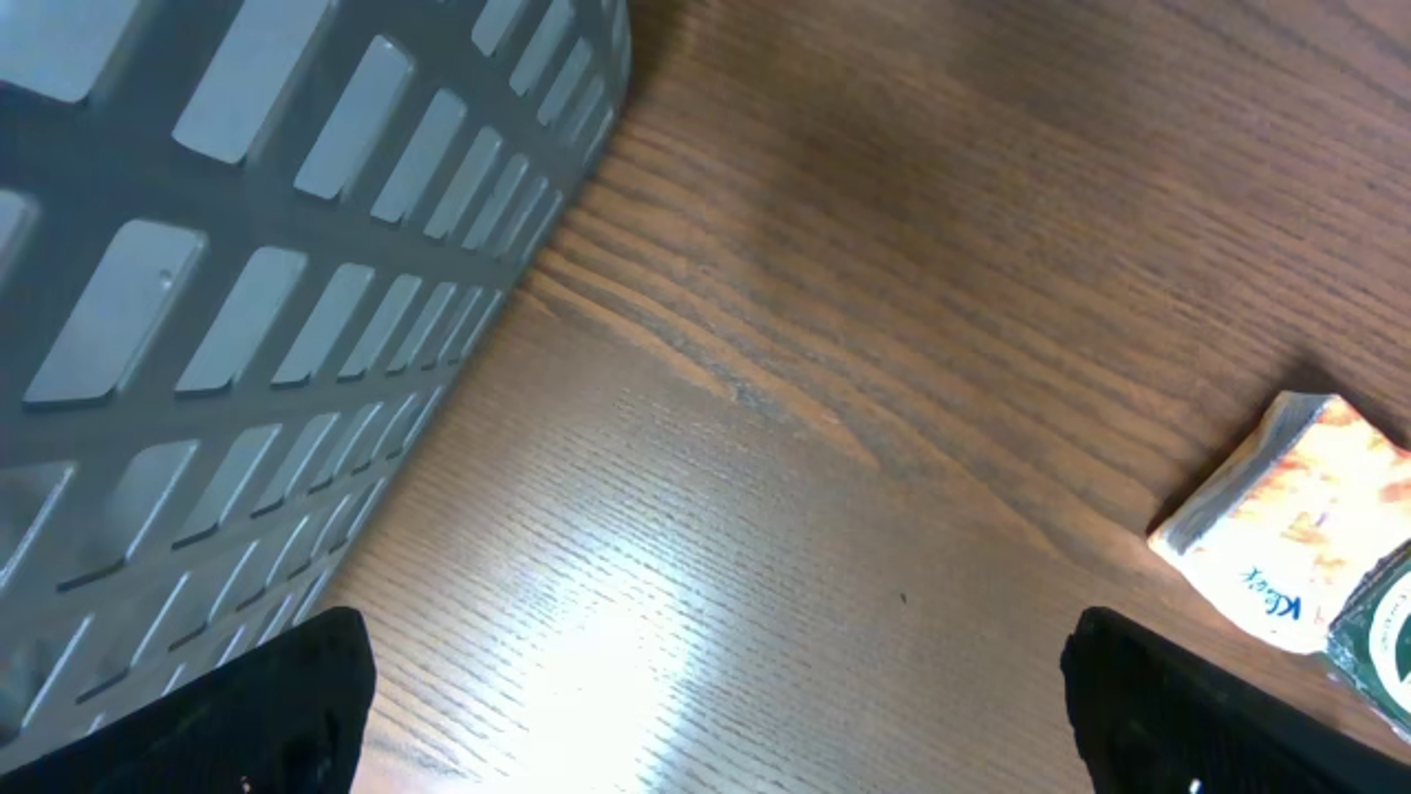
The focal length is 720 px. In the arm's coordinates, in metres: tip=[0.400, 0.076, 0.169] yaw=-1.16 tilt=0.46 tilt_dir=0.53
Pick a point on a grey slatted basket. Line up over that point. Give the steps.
Grey slatted basket: pixel (296, 166)
Going straight down, the gripper lands at: (737, 485)
Error right in the picture ≈ -0.069 m
Error up in the picture ≈ 0.070 m
Picture right, in the arm's axes = (cos(yaw), sin(yaw)) = (cos(-1.16), sin(-1.16)) = (0.399, -0.917)
Picture up, in the arm's axes = (-sin(yaw), cos(yaw)) = (0.917, 0.399)
Move = error right · picture right + error up · picture up = -0.069 · (0.399, -0.917) + 0.070 · (0.917, 0.399) = (0.037, 0.091) m
New position = tip + move = (0.400, 0.076) + (0.037, 0.091) = (0.437, 0.167) m
Length of the move = √(0.037² + 0.091²) = 0.098 m
Lined up before the move (within 0.02 m)? 0.098 ≥ 0.02, so no
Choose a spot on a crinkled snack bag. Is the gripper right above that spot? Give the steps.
Crinkled snack bag: pixel (1290, 526)
Going straight down, the gripper lands at: (737, 485)
Error right in the picture ≈ 0.182 m
Error up in the picture ≈ -0.006 m
Picture right, in the arm's axes = (cos(yaw), sin(yaw)) = (cos(-1.16), sin(-1.16)) = (0.399, -0.917)
Picture up, in the arm's axes = (-sin(yaw), cos(yaw)) = (0.917, 0.399)
Move = error right · picture right + error up · picture up = 0.182 · (0.399, -0.917) + (-0.006) · (0.917, 0.399) = (0.067, -0.169) m
New position = tip + move = (0.400, 0.076) + (0.067, -0.169) = (0.467, -0.093) m
Length of the move = √(0.067² + (-0.169)²) = 0.182 m
Lined up (within 0.02 m)? 0.182 ≥ 0.02, so no
